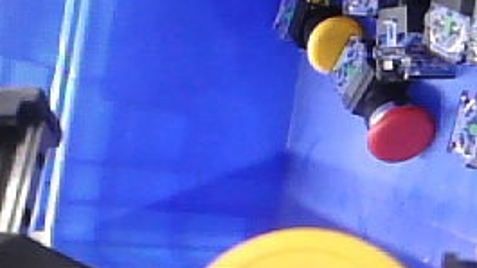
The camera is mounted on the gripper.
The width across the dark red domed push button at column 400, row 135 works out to 0.035 meters.
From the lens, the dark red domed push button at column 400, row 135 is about 0.480 meters away.
